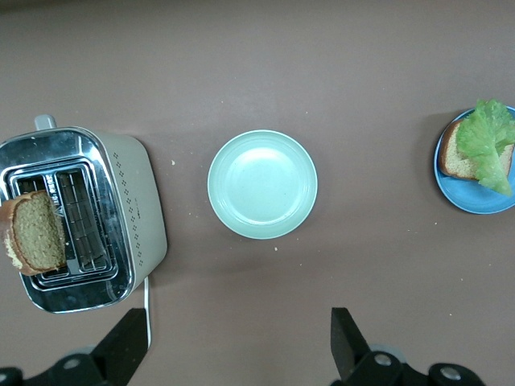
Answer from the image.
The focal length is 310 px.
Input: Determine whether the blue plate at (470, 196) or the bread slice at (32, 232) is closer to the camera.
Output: the bread slice
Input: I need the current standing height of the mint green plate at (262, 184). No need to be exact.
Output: 19 millimeters
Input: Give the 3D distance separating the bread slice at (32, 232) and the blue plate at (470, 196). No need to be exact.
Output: 712 millimeters
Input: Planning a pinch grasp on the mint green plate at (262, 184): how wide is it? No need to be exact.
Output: 199 millimeters
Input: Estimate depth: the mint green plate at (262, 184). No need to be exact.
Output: 583 millimeters
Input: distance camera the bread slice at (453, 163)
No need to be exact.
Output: 548 millimeters
